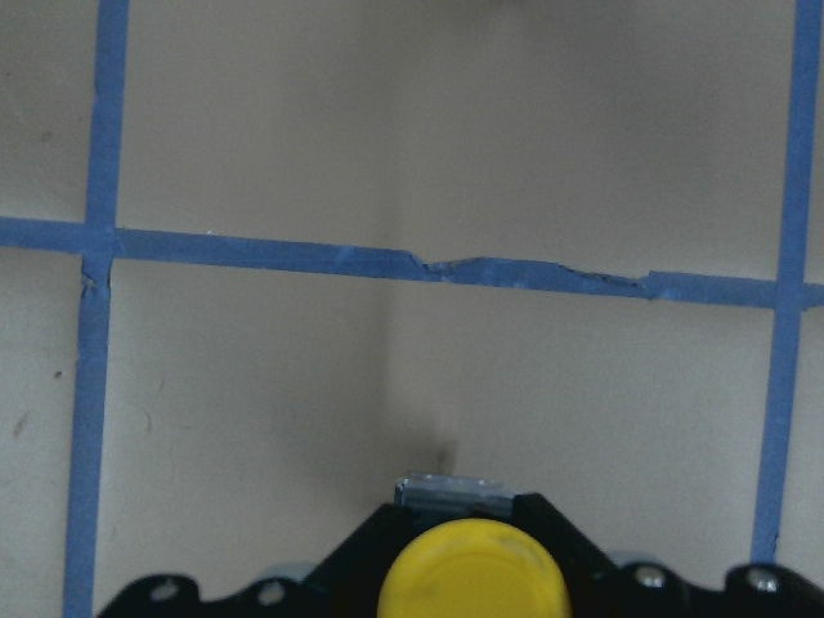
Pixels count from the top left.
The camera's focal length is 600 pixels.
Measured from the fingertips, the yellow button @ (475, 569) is 40 mm away.
